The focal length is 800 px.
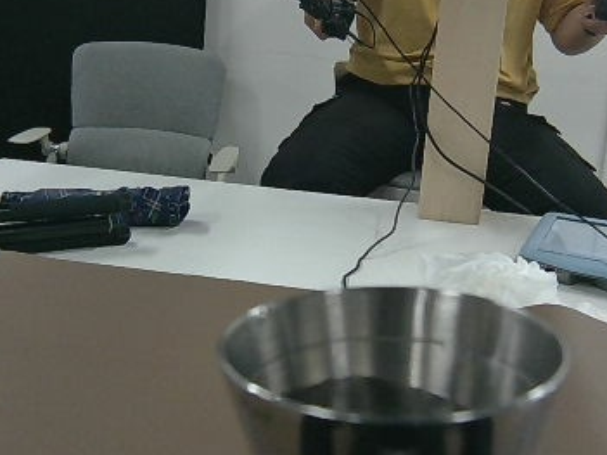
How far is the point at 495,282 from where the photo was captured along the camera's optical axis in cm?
86.3

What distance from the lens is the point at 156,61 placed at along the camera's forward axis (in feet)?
7.42

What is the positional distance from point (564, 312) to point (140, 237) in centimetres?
60.0

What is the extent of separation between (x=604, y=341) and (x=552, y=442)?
0.513 ft

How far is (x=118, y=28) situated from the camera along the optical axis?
7.798ft

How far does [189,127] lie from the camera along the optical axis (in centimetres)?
231.2

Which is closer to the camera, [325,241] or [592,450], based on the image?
[592,450]

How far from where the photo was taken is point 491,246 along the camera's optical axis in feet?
3.65

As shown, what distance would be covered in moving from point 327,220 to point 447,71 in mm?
278

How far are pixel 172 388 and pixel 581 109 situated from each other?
7.127 ft

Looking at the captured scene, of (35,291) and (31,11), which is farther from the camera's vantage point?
(31,11)

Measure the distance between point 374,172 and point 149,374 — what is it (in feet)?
3.29

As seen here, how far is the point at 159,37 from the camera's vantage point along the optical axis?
237.5cm

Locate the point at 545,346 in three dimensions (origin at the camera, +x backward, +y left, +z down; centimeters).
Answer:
(-24.3, -7.3, 3.6)

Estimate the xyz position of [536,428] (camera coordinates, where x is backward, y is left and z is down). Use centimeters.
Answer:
(-22.3, -6.4, 5.5)

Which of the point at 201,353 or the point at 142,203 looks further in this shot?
the point at 142,203

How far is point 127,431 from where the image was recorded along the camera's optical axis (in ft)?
1.41

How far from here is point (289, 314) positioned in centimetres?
26.9

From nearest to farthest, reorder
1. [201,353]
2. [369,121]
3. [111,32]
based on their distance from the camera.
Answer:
[201,353] → [369,121] → [111,32]

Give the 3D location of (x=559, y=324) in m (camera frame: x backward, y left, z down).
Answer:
(-0.585, -0.186, 0.070)

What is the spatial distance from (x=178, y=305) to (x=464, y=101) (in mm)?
707

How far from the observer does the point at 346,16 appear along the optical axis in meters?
1.40

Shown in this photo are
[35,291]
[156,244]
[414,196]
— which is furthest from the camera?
[414,196]
